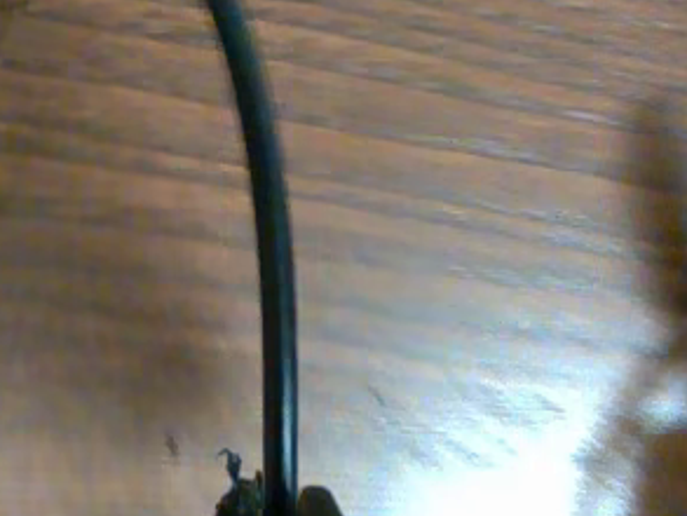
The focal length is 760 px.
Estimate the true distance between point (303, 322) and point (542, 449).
0.045m

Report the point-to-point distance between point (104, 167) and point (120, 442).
0.038m

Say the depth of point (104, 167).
0.093m

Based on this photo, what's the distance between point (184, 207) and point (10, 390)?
0.033m

